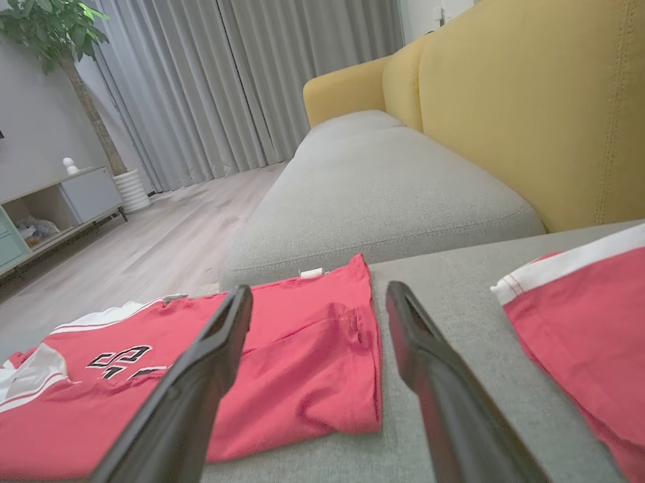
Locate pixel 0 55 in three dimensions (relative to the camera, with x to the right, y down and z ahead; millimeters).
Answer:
(-2347, -1368, 2346)

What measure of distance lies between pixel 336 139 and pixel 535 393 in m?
1.403

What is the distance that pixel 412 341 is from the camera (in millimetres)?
81

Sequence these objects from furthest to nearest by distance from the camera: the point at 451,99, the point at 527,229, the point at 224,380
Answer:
the point at 451,99
the point at 527,229
the point at 224,380

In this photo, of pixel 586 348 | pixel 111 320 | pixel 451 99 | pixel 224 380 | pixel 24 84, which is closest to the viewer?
pixel 224 380

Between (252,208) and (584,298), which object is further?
(252,208)

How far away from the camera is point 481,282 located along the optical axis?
0.292m

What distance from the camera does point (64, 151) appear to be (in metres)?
2.738

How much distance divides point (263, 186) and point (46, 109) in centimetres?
185.6

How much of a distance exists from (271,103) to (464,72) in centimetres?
291.9

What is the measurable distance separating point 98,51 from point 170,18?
821 mm

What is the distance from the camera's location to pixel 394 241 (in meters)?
0.525

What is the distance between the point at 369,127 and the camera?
163.6cm

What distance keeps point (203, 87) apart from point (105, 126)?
1002mm

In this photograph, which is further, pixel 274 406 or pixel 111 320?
pixel 111 320

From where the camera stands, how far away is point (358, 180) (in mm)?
745

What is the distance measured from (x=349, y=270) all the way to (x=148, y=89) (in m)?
3.885

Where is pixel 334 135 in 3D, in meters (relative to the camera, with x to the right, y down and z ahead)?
(0.056, -0.508, 1.644)

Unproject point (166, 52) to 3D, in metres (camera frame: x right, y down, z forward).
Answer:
(-1.517, -1.836, 3.289)

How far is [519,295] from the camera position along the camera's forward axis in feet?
0.734

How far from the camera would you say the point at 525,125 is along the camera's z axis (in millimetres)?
573

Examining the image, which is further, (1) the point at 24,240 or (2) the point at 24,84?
(2) the point at 24,84

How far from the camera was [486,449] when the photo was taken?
0.185 feet
